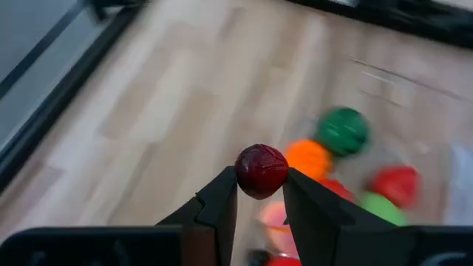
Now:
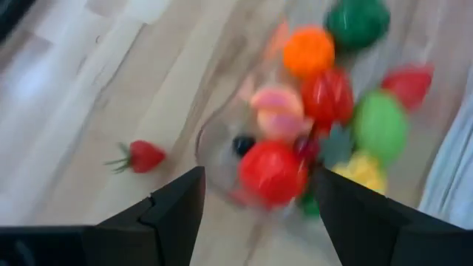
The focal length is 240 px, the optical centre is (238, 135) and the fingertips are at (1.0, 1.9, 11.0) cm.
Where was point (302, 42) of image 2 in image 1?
[298, 153]
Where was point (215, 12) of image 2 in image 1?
[215, 128]
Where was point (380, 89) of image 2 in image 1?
[375, 187]
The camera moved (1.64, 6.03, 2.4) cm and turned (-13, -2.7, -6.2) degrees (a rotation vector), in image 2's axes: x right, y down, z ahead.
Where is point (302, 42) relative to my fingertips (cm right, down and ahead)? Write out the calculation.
In image 1: (298, 153)
Lens distortion: small
Without the rotation = (298, 153) rotated by (13, 2.7, 6.2) degrees = (311, 105)
Shift in y = 105 - 42 = 63 px
Pixels from centre = 105 - 135 = -30 px
Depth = (focal length * move down - pixels from centre * move ahead) / shift = (240 * 6.03 - (-30) * 2.4) / 63 = (1447.2 - (-72)) / 63 = 1519.2 / 63 = 24.1 cm
Right of the camera = (x - centre x) * depth / focal length = (302 - 238) * 24.1 / 240 = 6.4 cm
Down from the camera = (y - centre y) * depth / focal length = (42 - 135) * 24.1 / 240 = -9.3 cm
From the fingertips = (right, down, depth) - fingertips = (6.4, -9.3, 24.1) - (1.0, 1.9, 11.0) = (5.4, -11.2, 13.1) cm
If I closed now, would that point be between the fingertips? no
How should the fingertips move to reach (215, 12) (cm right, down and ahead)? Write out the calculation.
In image 1: (215, 128)
Lens distortion: small
Without the rotation = (215, 128) rotated by (13, 2.7, 6.2) degrees = (230, 70)
Shift in y = 70 - 12 = 58 px
Pixels from centre = 70 - 135 = -65 px
Depth = (focal length * move down - pixels from centre * move ahead) / shift = (240 * 6.03 - (-65) * 2.4) / 58 = (1447.2 - (-156)) / 58 = 1603.2 / 58 = 27.6 cm
Right of the camera: about -2.7 cm
Down from the camera: about -14.3 cm
From the fingertips = (right, down, depth) - fingertips = (-2.7, -14.3, 27.6) - (1.0, 1.9, 11.0) = (-3.7, -16.2, 16.6) cm
If I closed now, would that point be between the fingertips? no
